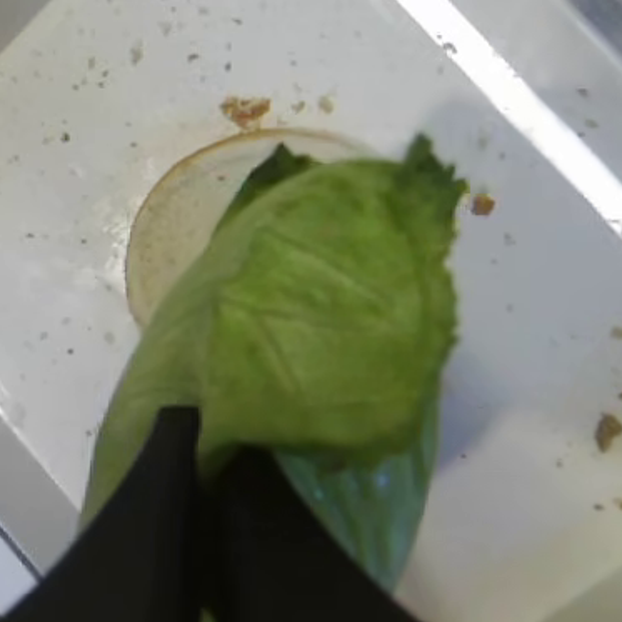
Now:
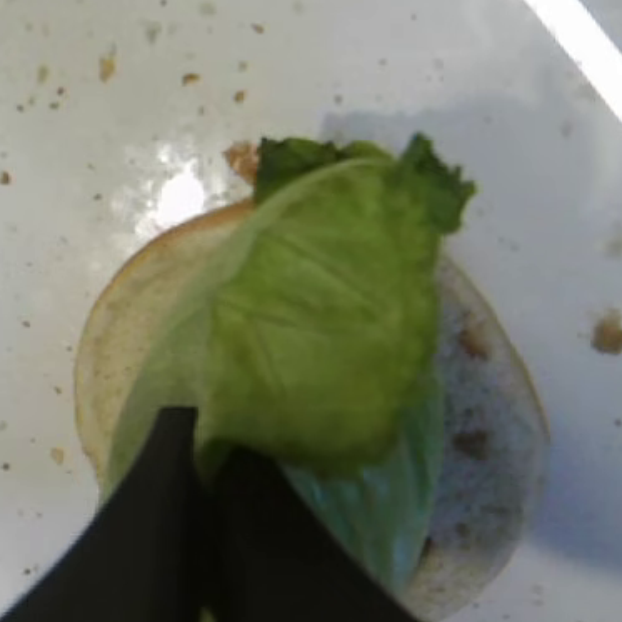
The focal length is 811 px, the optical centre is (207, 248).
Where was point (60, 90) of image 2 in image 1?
[105, 73]
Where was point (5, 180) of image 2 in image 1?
[66, 139]
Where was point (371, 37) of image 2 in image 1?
[311, 22]
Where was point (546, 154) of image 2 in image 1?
[428, 88]
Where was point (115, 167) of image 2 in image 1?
[144, 122]
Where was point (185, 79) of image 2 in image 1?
[190, 58]
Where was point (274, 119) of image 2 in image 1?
[252, 80]
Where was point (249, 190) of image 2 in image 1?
[238, 130]
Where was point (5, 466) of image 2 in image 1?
[70, 350]
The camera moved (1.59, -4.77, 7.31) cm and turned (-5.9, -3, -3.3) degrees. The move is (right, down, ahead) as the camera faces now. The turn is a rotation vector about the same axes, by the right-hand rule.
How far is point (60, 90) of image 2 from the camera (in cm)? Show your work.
Match in image 1: (105, 73)
Lens distortion: small
With the camera's turn undone = (105, 73) rotated by (5.9, 3, 3.3) degrees = (159, -20)
Shift in y = -20 - 90 = -110 px
Pixels from centre = -20 - 248 = -268 px
Depth = (focal length * move down - pixels from centre * move ahead) / shift = (811 * (-4.77) - (-268) * 7.31) / (-110) = (-3868.47 - (-1959.08)) / (-110) = -1909.39 / (-110) = 17.4 cm
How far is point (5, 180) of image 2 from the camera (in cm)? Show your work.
Match in image 1: (66, 139)
Lens distortion: small
With the camera's turn undone = (66, 139) rotated by (5.9, 3, 3.3) degrees = (116, 47)
Shift in y = 47 - 180 = -133 px
Pixels from centre = 47 - 248 = -201 px
Depth = (focal length * move down - pixels from centre * move ahead) / shift = (811 * (-4.77) - (-201) * 7.31) / (-133) = (-3868.47 - (-1469.31)) / (-133) = -2399.16 / (-133) = 18.0 cm
